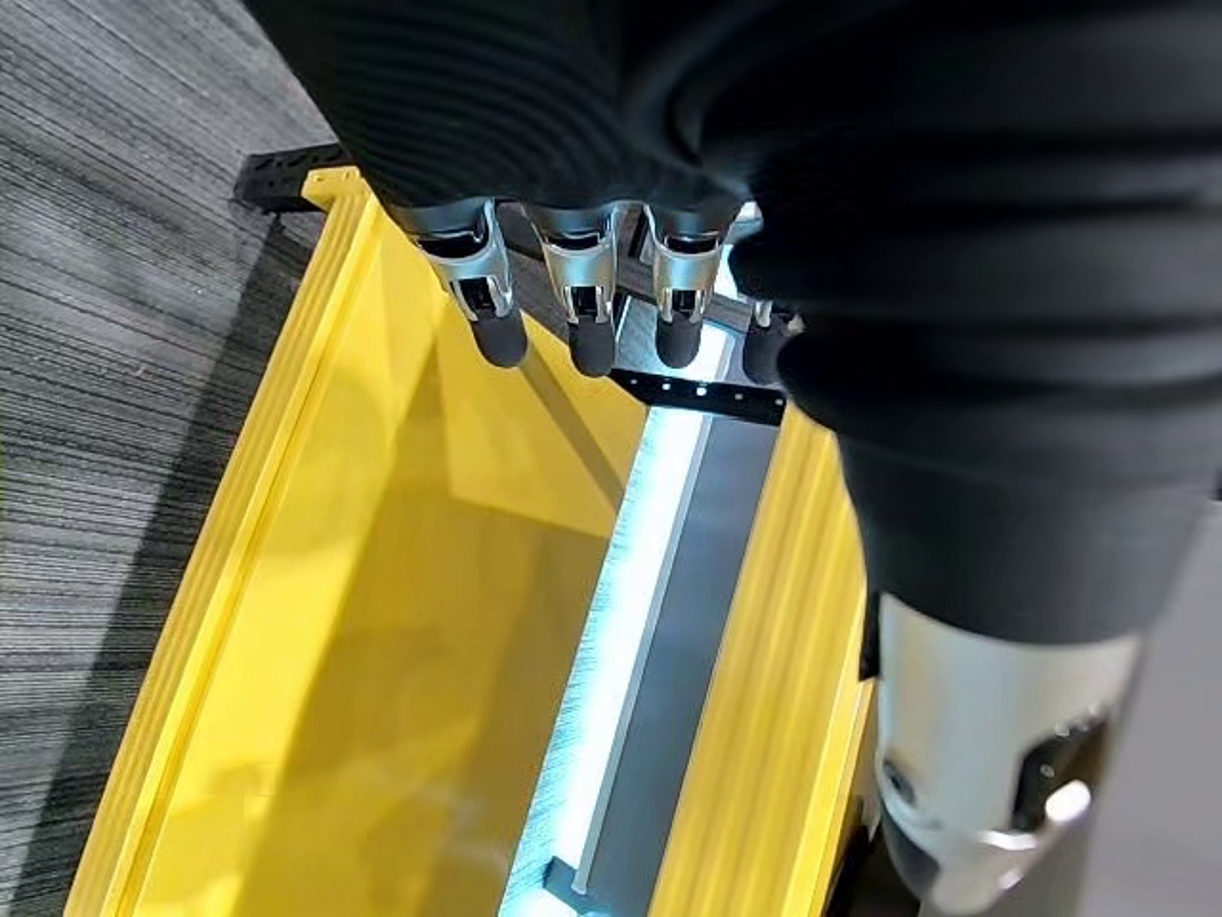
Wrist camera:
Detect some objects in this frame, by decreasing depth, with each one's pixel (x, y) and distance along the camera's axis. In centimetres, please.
1. black metal bracket: [266, 182]; 43.1 cm
2. yellow plastic crate: [348, 703]; 38.9 cm

